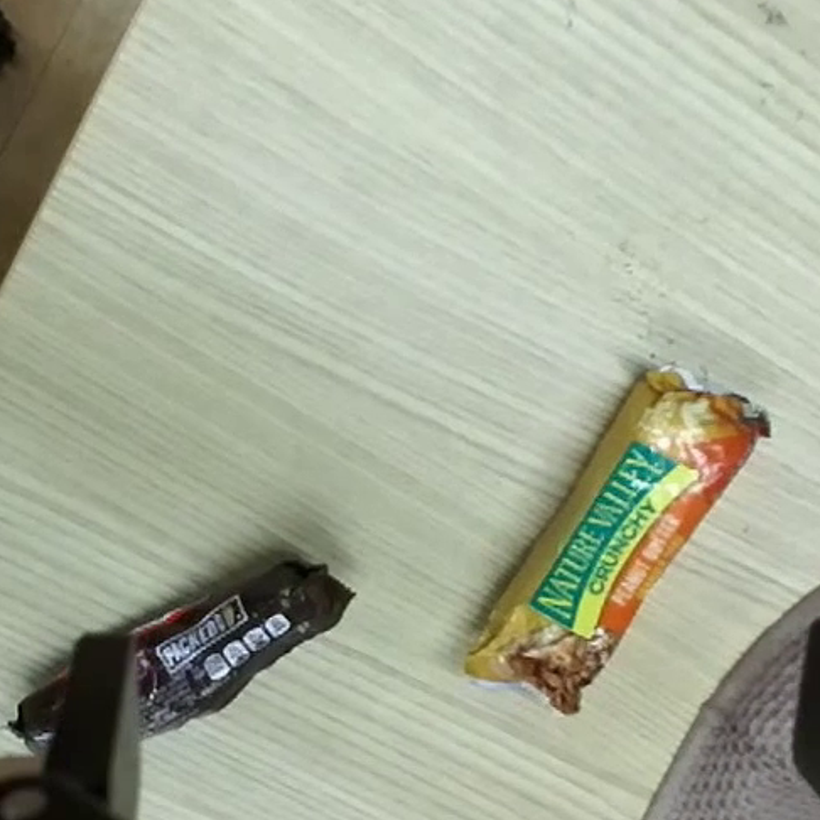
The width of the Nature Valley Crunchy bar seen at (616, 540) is 1.6 in.
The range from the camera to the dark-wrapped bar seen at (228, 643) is 16.3 in.
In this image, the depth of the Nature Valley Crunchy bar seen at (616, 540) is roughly 16.1 in.
